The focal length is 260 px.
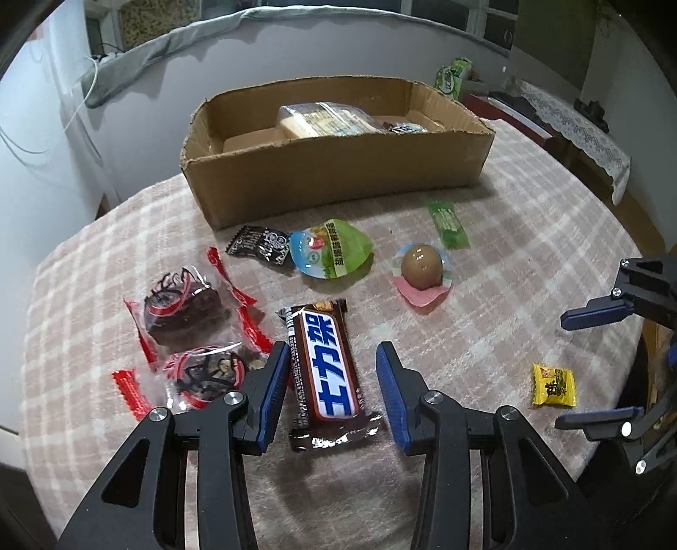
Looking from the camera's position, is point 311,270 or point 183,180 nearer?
point 311,270

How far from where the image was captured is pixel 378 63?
0.56 meters

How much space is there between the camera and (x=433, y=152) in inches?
6.72

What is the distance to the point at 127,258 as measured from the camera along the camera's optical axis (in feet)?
0.56

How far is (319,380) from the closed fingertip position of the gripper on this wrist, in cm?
2.8

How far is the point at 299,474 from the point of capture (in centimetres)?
9.9

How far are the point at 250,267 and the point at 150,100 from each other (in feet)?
1.93

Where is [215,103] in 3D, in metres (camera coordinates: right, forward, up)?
(-0.131, 0.217, 0.197)

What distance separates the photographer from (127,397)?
0.09 metres

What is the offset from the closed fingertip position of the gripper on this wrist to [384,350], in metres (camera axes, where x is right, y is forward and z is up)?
(0.023, -0.021, 0.005)

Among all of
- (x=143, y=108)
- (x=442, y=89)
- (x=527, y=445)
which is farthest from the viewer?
(x=442, y=89)

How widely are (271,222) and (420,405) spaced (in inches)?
6.26

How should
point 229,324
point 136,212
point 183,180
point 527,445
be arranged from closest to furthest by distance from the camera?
point 527,445
point 229,324
point 136,212
point 183,180

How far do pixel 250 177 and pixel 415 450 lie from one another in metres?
0.17

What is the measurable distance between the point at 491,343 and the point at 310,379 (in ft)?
0.36

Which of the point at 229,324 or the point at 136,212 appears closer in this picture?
the point at 229,324

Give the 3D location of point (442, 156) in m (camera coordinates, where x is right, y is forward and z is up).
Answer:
(0.086, 0.177, 0.099)

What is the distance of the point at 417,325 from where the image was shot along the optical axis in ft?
0.47

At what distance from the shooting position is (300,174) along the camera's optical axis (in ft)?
0.53

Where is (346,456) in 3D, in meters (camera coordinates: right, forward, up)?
(0.006, 0.105, -0.084)

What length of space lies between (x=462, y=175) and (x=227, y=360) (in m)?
0.23

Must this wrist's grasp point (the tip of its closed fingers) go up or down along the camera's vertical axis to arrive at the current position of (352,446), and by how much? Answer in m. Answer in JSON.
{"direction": "down", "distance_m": 0.045}

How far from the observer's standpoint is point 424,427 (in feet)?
0.21

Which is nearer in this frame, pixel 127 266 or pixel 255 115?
pixel 127 266

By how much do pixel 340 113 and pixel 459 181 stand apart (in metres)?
0.13

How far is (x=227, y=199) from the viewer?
161mm

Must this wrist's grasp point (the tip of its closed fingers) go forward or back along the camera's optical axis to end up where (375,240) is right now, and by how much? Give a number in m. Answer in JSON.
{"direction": "forward", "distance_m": 0.049}
